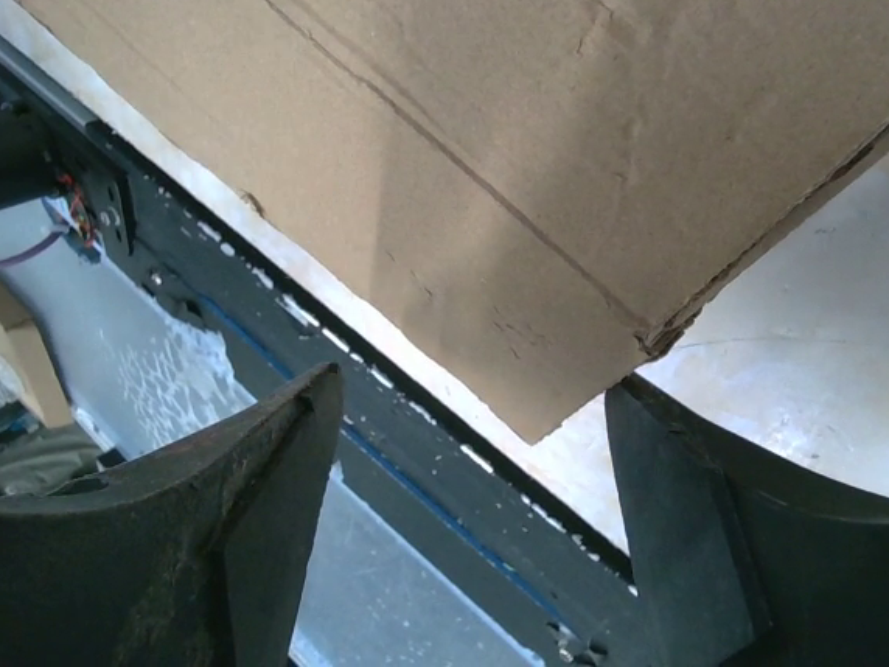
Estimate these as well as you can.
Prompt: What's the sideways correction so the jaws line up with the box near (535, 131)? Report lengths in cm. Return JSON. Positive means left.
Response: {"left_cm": -1.3}

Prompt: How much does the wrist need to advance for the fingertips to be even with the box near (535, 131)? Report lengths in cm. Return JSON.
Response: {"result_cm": 1.3}

